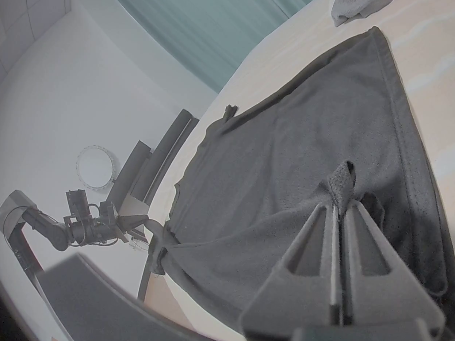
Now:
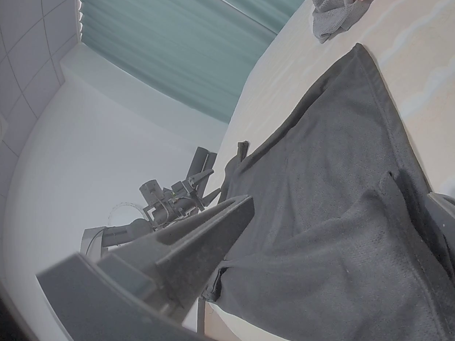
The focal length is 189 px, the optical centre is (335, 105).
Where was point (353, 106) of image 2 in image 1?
[358, 77]
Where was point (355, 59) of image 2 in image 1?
[370, 38]
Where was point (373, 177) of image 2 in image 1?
[367, 140]
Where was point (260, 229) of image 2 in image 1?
[229, 187]
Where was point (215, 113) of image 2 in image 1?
[208, 80]
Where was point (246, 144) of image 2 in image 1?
[234, 108]
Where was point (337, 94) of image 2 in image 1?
[344, 66]
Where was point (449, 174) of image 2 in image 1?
[447, 144]
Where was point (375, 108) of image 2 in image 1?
[381, 81]
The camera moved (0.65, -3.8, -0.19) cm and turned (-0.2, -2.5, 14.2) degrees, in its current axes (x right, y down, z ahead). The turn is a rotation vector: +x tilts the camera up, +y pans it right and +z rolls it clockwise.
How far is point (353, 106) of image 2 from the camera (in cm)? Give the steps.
In image 1: (358, 77)
Lens distortion: small
With the camera's turn undone = (358, 77) rotated by (0.2, 2.5, -14.2) degrees = (359, 70)
Parallax in y = 70 − 106 = -36 px
Pixels from centre = 70 − 105 = -35 px
Depth = (focal length × move down − pixels from centre × move ahead) / parallax = (189 × (-3.8) − (-35) × (-0.19)) / (-36) = (-718.2 − 6.65) / (-36) = -724.85 / (-36) = 20.1 cm
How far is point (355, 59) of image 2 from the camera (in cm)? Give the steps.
In image 1: (370, 38)
Lens distortion: small
With the camera's turn undone = (370, 38) rotated by (0.2, 2.5, -14.2) degrees = (361, 29)
Parallax in y = 29 − 59 = -30 px
Pixels from centre = 29 − 105 = -76 px
Depth = (focal length × move down − pixels from centre × move ahead) / parallax = (189 × (-3.8) − (-76) × (-0.19)) / (-30) = (-718.2 − 14.44) / (-30) = -732.64 / (-30) = 24.4 cm
